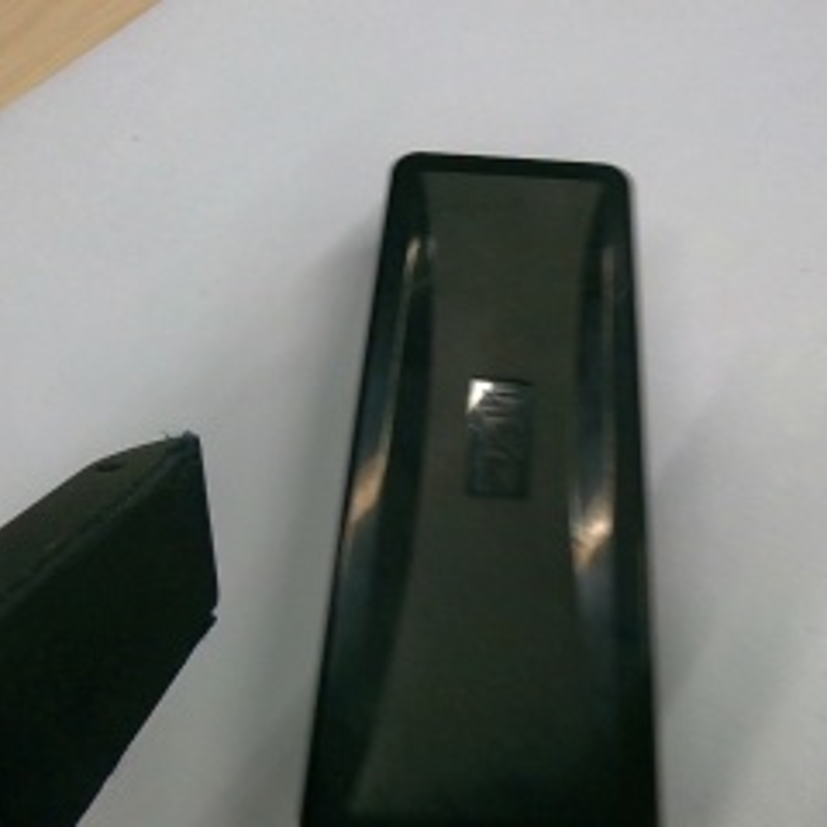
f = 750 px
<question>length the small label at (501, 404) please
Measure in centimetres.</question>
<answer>Roughly 2.0 centimetres</answer>
